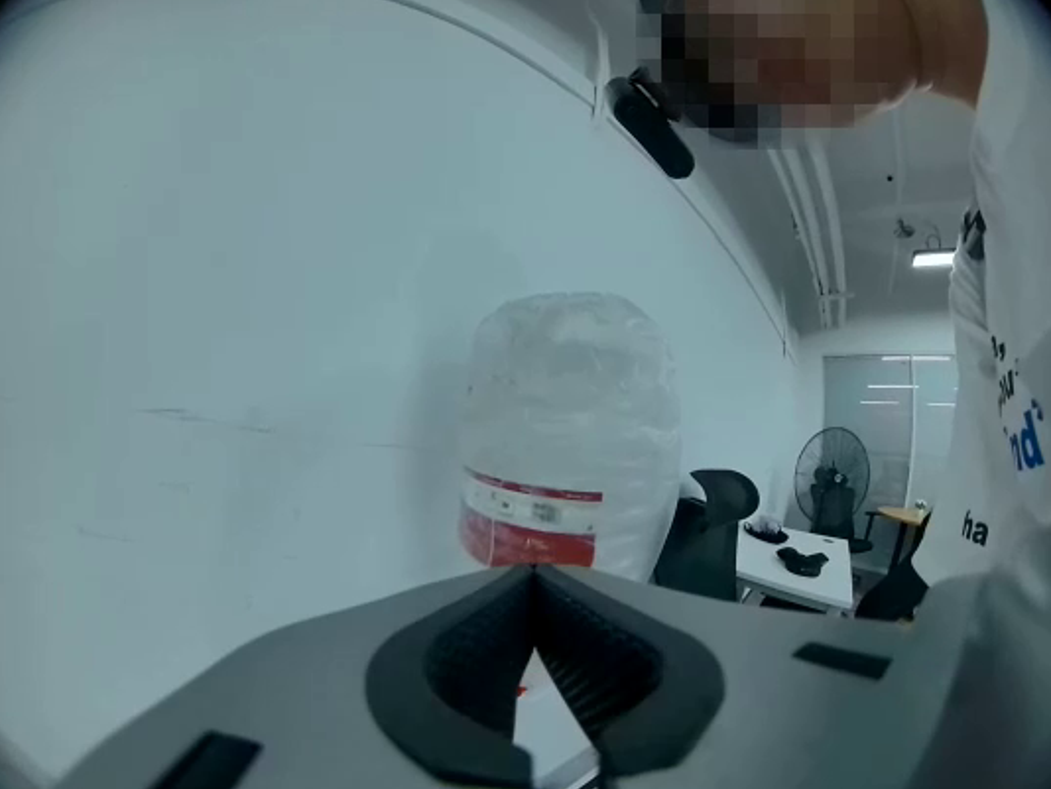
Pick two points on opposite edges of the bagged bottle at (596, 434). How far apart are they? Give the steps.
Actual size ≈ 21.7 cm
Endpoints: (464, 422), (679, 442)
Size in pixels = √((679 − 464)² + (442 − 422)²) = 216 px
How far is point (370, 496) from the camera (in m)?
0.36
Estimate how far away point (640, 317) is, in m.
0.26
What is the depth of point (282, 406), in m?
0.29
